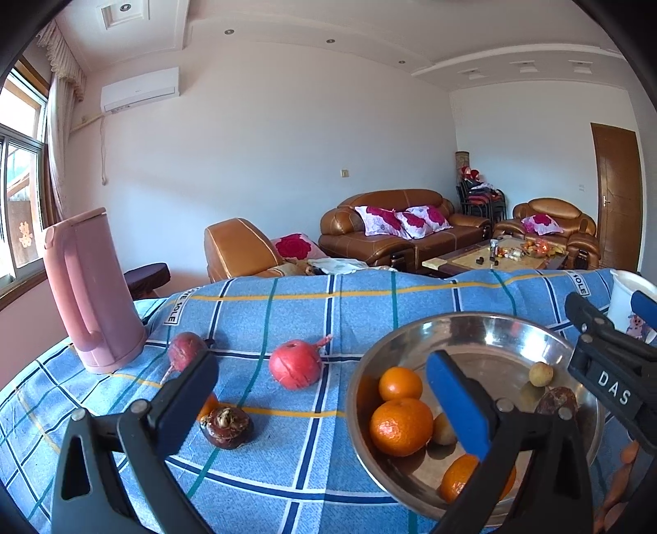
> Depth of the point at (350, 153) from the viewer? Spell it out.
Two hundred sixty-nine centimetres.
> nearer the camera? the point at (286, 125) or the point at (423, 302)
The point at (423, 302).
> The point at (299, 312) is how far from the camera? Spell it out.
Thirty-one centimetres.
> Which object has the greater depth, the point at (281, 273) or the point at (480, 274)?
The point at (281, 273).
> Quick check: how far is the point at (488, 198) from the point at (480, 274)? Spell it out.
Three hundred sixty-six centimetres.
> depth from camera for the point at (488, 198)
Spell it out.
Two hundred ninety-three centimetres.
